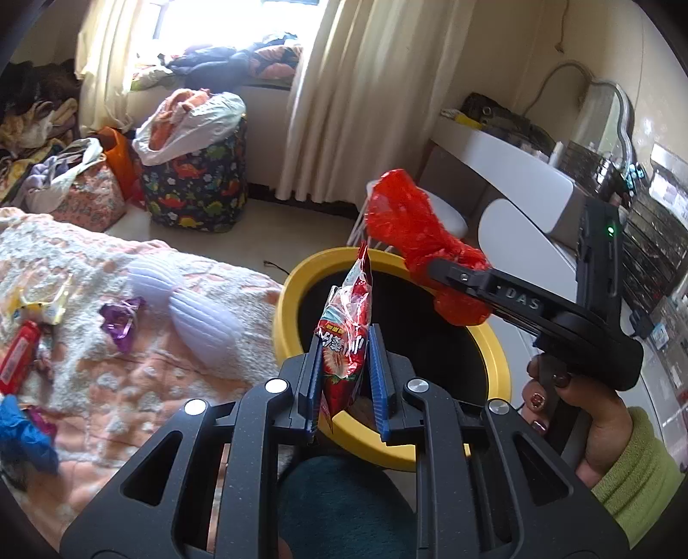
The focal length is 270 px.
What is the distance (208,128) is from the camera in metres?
0.77

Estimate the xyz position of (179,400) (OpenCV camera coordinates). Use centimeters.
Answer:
(-13.2, 10.2, 16.6)

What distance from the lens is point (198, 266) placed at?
28.4cm

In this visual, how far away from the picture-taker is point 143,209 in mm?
1091

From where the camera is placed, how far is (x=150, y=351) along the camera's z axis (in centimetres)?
17.9

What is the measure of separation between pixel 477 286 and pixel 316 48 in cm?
114.4

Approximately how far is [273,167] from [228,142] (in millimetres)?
373

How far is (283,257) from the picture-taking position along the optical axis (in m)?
1.12

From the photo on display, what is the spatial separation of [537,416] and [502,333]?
491 millimetres

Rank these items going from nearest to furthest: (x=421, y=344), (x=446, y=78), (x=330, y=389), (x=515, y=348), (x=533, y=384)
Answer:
(x=330, y=389) → (x=533, y=384) → (x=421, y=344) → (x=515, y=348) → (x=446, y=78)

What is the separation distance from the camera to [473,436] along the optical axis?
0.06m

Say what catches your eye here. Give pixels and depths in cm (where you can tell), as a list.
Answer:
- yellow-rimmed black bin (296, 275): 25.4 cm
- purple wrapper (120, 317): 16.9 cm
- red tube (16, 354)
- dinosaur-print laundry bag (193, 189): 90.1 cm
- yellow packet (40, 307)
- red snack wrapper (346, 339): 10.8 cm

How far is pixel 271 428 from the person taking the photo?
6.1 centimetres

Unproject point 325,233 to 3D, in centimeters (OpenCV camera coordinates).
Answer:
(-9.0, -20.4, 133.0)

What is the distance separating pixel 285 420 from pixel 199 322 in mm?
161

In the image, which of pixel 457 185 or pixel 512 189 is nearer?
pixel 512 189

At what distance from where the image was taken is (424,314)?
358 millimetres

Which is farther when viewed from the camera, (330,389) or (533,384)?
(533,384)
